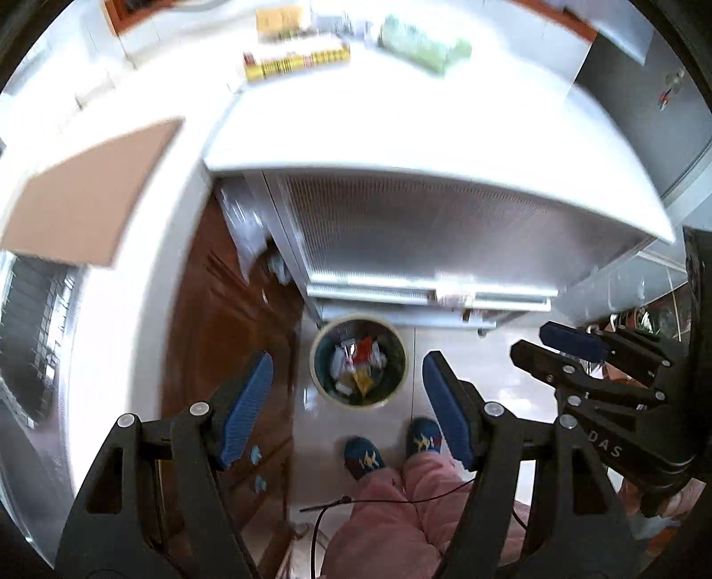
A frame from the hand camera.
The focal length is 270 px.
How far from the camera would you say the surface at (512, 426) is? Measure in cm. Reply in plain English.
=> The camera sees the surface at (512, 426) at a depth of 6.3 cm.
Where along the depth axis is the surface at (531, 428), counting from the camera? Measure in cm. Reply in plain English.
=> From the lens, the surface at (531, 428) is about 6.6 cm away.
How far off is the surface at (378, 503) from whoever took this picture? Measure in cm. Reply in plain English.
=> Measured from the camera, the surface at (378, 503) is 53.5 cm away.
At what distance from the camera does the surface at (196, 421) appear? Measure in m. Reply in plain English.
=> Relative to the camera, the surface at (196, 421) sits at a depth of 0.066 m.
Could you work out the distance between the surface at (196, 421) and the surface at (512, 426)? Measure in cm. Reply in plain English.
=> The straight-line distance between the surface at (196, 421) and the surface at (512, 426) is 9.4 cm.
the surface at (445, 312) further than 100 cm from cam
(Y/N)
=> N
